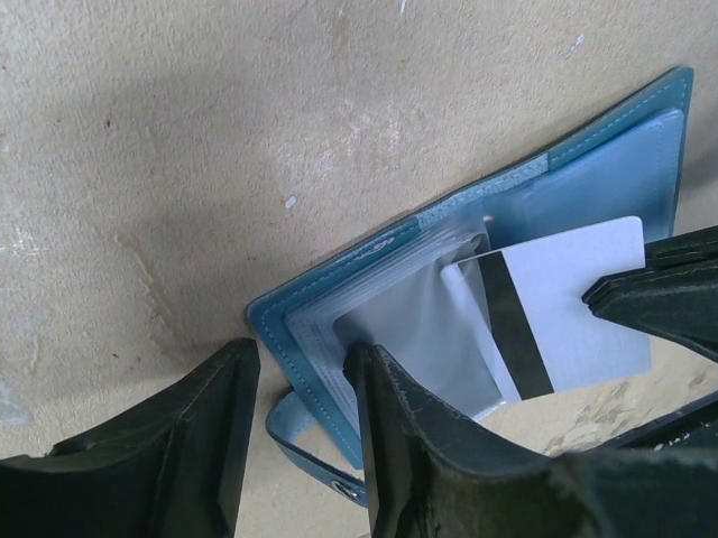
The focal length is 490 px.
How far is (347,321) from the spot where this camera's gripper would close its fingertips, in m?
0.015

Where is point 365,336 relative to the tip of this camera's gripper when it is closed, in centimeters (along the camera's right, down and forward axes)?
(1.8, -0.4, 0.5)

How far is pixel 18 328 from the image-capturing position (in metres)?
0.116

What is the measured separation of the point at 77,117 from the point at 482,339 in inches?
5.38

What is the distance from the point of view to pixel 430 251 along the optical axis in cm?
14.7

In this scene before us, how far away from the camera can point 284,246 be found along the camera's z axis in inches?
5.30

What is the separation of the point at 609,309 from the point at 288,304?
9.5cm

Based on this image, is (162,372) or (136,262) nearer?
(136,262)

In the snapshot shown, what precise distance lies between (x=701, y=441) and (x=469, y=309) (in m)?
0.305

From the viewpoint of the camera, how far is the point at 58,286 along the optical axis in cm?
11.4

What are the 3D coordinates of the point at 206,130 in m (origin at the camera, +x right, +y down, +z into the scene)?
(-0.035, -0.032, 0.110)

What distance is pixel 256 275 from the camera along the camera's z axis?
0.447 feet

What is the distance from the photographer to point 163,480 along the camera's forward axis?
0.209ft

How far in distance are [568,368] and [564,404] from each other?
9.3cm

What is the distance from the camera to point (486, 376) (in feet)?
0.603

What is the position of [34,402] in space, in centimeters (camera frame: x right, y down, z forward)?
(-9.1, 3.7, 12.8)

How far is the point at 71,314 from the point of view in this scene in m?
0.120

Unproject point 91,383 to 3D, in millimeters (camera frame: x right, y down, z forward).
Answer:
(-76, 33, 133)

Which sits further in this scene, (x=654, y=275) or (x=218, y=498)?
(x=654, y=275)

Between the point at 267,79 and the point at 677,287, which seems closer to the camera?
the point at 267,79

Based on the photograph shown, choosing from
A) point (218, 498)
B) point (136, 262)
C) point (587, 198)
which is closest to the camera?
point (218, 498)

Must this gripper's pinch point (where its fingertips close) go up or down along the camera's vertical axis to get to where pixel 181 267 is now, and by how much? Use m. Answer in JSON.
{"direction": "up", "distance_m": 0.026}

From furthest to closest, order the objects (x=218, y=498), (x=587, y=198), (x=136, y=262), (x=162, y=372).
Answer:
(x=587, y=198) > (x=162, y=372) > (x=136, y=262) > (x=218, y=498)

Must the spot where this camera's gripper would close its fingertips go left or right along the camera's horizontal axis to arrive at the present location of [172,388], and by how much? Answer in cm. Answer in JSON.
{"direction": "left", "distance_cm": 2.3}

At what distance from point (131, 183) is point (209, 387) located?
0.166 feet

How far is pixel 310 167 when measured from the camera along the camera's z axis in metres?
0.125

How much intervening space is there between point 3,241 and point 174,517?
0.252 feet
